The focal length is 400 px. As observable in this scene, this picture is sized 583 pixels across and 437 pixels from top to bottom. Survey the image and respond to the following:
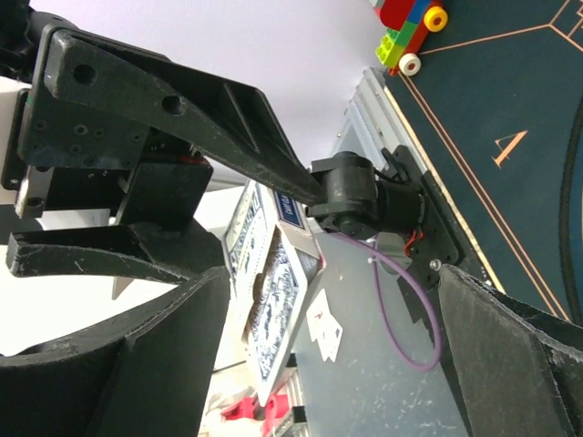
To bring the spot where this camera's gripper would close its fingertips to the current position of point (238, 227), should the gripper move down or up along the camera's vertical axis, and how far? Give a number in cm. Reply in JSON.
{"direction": "up", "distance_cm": 2.3}

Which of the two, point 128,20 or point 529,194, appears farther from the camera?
point 128,20

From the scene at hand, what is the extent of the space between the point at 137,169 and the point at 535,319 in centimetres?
19.2

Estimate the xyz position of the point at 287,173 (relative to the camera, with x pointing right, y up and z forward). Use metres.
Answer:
(-0.001, 0.021, 0.191)

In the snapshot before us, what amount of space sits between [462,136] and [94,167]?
0.383 meters

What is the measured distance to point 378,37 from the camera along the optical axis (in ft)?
2.054

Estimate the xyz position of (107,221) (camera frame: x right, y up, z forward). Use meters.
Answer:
(-0.100, -0.002, 0.229)

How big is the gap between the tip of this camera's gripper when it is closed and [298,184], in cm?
6.1

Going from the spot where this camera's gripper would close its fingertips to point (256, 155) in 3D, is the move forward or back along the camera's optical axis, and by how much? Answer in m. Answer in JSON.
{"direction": "forward", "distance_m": 0.040}

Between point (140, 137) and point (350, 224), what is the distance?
0.872 ft

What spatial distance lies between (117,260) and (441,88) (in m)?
0.430

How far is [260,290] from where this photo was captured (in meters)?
0.173

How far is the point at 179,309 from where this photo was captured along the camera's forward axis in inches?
4.11

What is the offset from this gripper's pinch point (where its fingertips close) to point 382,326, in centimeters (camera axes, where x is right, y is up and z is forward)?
(11.2, -12.3, 39.3)

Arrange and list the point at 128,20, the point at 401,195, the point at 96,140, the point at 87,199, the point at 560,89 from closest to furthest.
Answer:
the point at 96,140
the point at 87,199
the point at 560,89
the point at 401,195
the point at 128,20

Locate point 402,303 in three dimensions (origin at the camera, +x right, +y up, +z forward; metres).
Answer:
(0.145, -0.111, 0.502)

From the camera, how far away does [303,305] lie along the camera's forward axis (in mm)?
137

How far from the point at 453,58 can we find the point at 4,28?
1.427ft

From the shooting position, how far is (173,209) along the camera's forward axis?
0.797ft

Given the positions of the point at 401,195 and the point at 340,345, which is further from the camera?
the point at 340,345

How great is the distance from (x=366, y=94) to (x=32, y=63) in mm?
522

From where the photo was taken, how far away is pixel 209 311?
0.418 feet

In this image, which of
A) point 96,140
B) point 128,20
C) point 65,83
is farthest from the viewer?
point 128,20

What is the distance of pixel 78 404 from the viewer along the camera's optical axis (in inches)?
2.57

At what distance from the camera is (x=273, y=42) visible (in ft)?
2.054

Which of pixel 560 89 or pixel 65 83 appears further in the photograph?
pixel 560 89

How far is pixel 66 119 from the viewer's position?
0.175 meters
